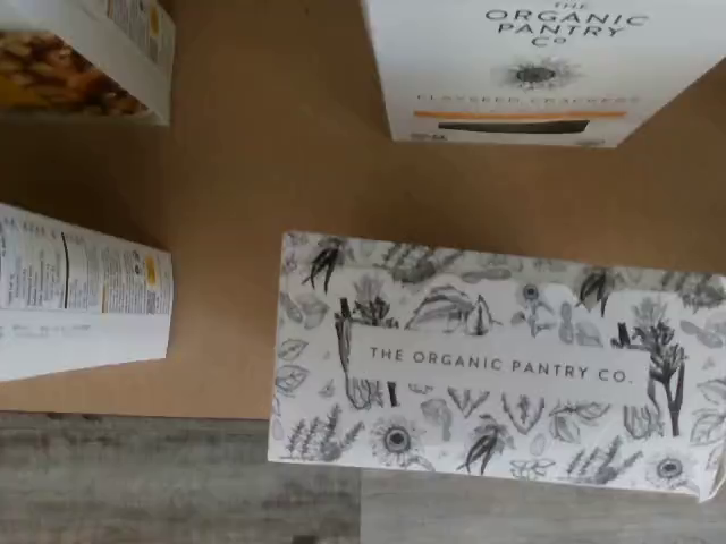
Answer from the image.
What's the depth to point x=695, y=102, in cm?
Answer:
36.7
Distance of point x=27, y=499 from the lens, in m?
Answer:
0.447
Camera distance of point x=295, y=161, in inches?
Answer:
14.8
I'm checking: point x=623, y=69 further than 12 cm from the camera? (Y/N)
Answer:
Y
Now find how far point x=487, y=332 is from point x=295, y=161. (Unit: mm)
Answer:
224
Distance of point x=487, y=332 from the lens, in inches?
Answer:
7.0
